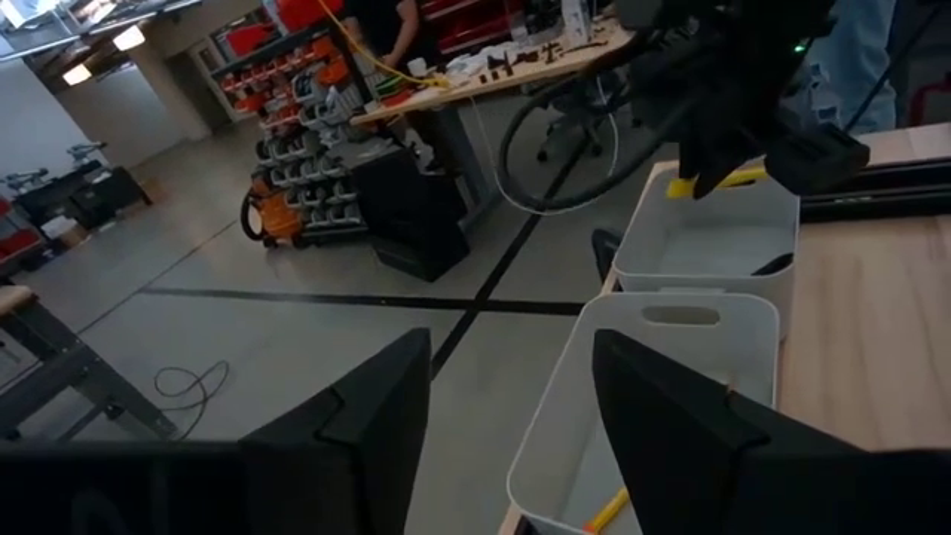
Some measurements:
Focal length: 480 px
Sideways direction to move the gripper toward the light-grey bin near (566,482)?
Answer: right
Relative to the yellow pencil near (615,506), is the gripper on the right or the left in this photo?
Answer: left
